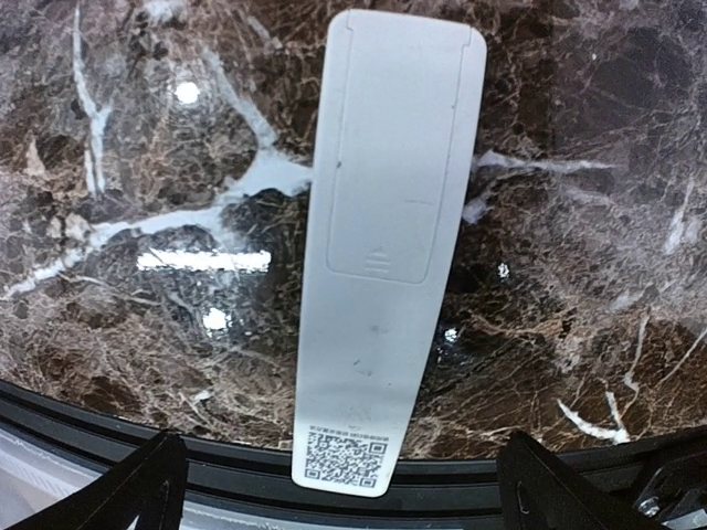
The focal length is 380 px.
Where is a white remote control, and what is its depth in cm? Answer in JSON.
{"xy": [403, 74], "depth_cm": 7.3}
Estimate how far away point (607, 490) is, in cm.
13.8
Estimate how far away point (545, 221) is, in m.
0.10
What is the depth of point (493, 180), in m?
0.10
